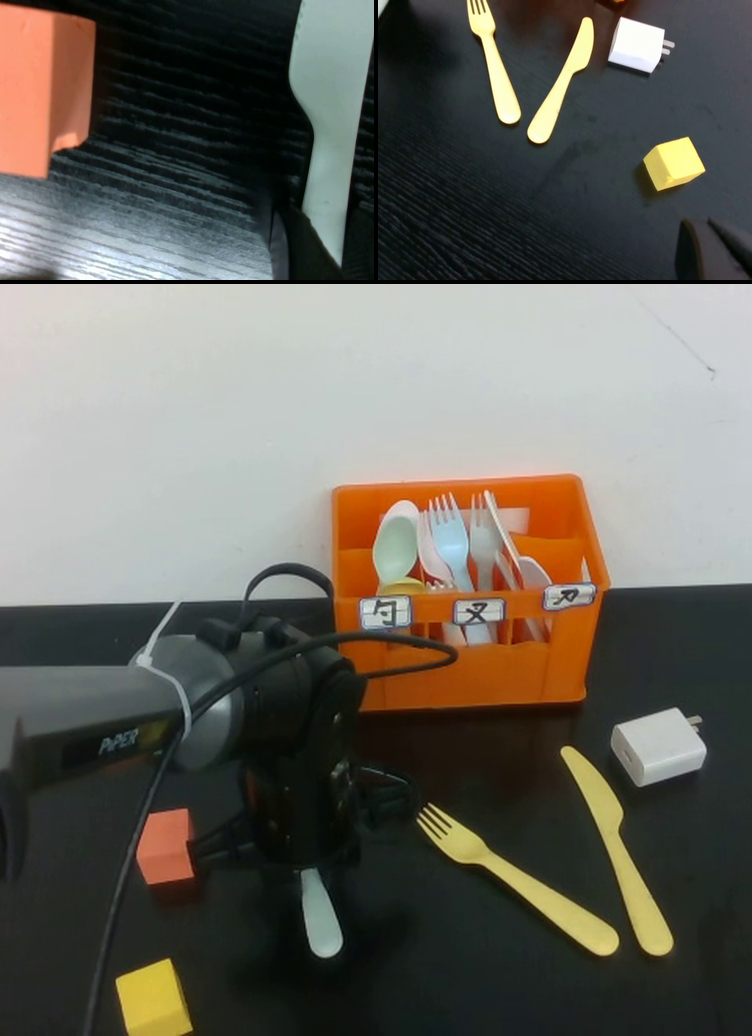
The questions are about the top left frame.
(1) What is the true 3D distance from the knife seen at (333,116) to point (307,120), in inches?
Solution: 0.3
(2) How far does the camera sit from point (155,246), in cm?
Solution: 12.2
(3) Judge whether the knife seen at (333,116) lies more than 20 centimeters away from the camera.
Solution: no
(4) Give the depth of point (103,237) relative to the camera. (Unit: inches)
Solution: 4.8
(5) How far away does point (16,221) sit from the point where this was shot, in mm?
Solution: 123
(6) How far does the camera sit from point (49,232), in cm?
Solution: 12.3
